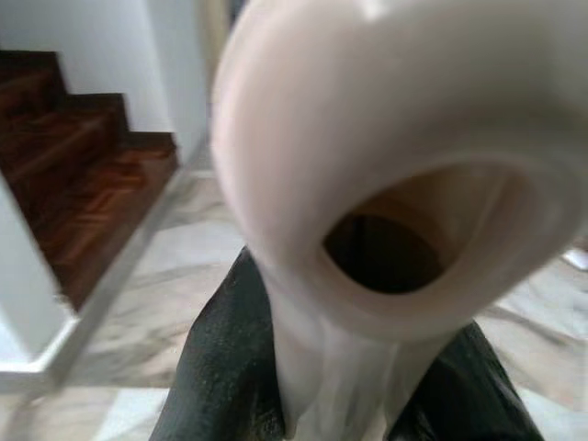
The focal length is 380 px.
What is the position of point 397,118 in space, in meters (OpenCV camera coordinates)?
(0.017, -0.016, 0.061)

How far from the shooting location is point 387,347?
64 millimetres

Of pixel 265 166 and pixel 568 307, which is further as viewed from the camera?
pixel 568 307

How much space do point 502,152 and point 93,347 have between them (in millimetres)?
1051

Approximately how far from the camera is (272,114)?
68mm

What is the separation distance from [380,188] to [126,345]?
100.1 cm

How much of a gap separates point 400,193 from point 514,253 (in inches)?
0.90

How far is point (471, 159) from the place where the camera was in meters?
0.063

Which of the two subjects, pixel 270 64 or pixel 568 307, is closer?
pixel 270 64

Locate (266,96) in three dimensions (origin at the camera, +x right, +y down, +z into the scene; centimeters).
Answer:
(-0.5, -2.2, 6.8)

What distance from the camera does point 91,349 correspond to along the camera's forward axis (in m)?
0.910

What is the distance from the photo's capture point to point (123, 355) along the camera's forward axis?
898mm

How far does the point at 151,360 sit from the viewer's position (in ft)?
2.898

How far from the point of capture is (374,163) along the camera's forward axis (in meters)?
0.064

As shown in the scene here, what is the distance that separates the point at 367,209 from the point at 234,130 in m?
0.030

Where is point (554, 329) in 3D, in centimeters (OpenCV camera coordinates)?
(67.2, 28.3, 96.1)

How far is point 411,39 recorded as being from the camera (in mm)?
59

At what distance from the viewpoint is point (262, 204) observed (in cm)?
7.2

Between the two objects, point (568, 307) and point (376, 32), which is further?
point (568, 307)

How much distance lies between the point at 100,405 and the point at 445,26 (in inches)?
37.93
